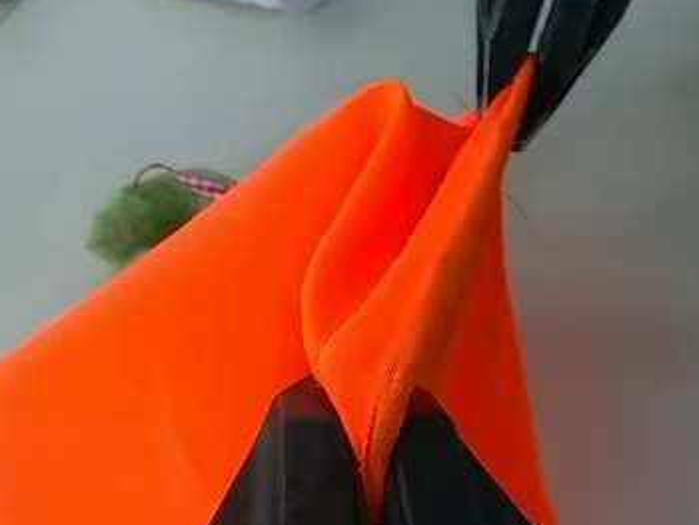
What's the camera depth reading for the point at <330, 248>, in centimetres? Tell me briefly. Answer: Close to 11.9 cm.
Quick one: depth of the point at <430, 482>, in centimetres? Tell me briefly. Answer: Estimated at 6.9 cm.
Is the point at <594, 16> or the point at <392, 378> the nearer one? Tell me briefly. Answer: The point at <392, 378>, it seems.
farther from camera: the point at <396, 186> or the point at <338, 382>? Tell me briefly. Answer: Looks like the point at <396, 186>.
What depth would a depth sensor at the camera report for the point at <404, 258>, in centimetres? Answer in a sentence. Answer: The point at <404, 258> sits about 10.0 cm away.
Between the point at <396, 186> and the point at <338, 382>, how far is it, in centimetres? Tell me briefly. Answer: 5.6 cm
Estimate the true distance between the point at <594, 16> and the point at <330, 248>. [centimetres] Answer in a sentence. Answer: My estimate is 7.9 cm.
Can you measure the point at <430, 482> to the point at <392, 378>, in centimetres? Answer in a sentence. Answer: The distance is about 1.3 cm.
